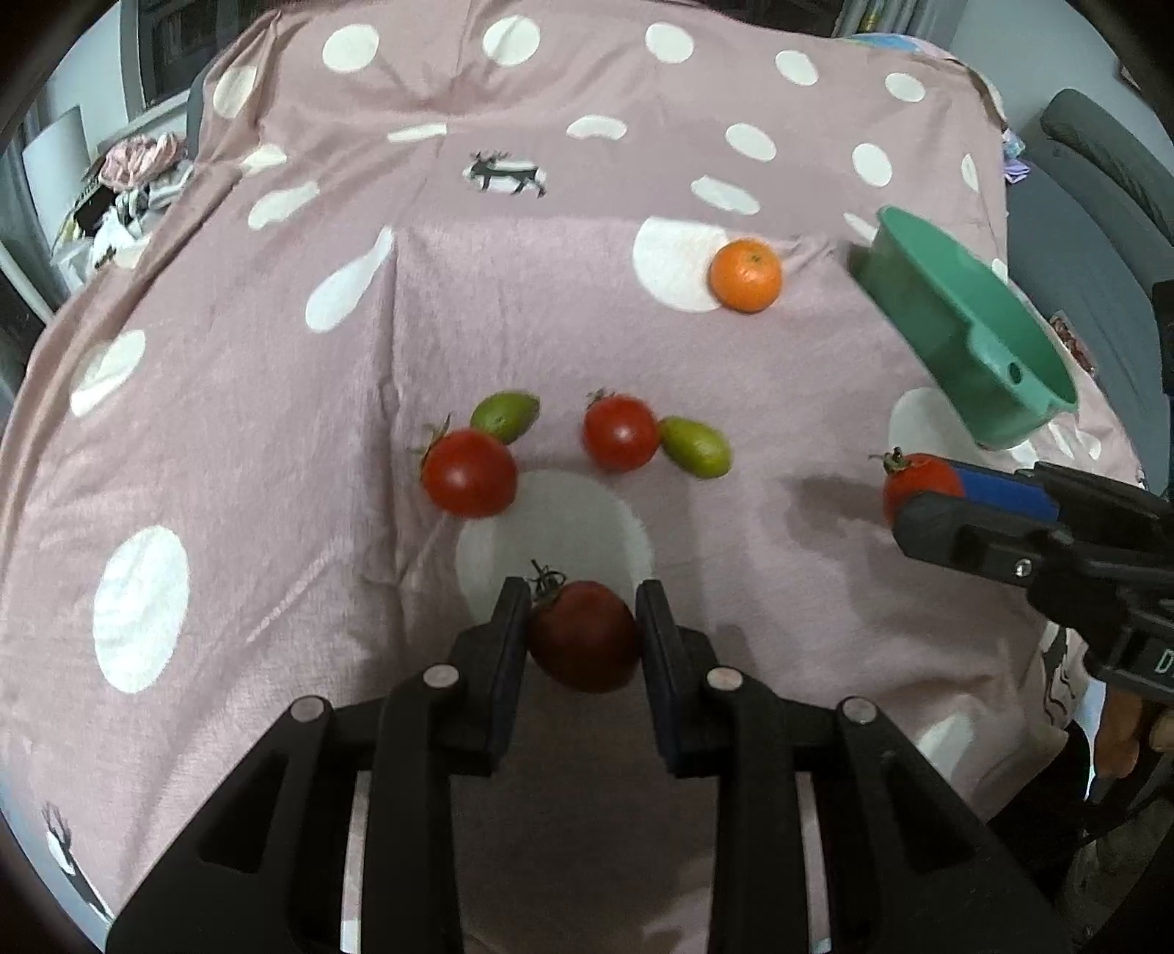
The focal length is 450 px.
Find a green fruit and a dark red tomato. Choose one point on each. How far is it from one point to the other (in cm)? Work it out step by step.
Green fruit: at (503, 415), depth ≈ 16.3 cm
Dark red tomato: at (585, 637), depth ≈ 10.2 cm
Difference across the image ≈ 6.8 cm
Depth difference = 16.3 - 10.2 = 6.1 cm
Total distance = √(difference across the image² + depth difference²) = √(6.8² + 6.1²) = 9.1 cm
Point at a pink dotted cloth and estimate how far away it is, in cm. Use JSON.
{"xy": [257, 412], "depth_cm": 16.1}
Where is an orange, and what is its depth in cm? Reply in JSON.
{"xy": [745, 276], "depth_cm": 22.2}
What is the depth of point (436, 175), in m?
0.28
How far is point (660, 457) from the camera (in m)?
0.18
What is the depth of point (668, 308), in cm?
23.5
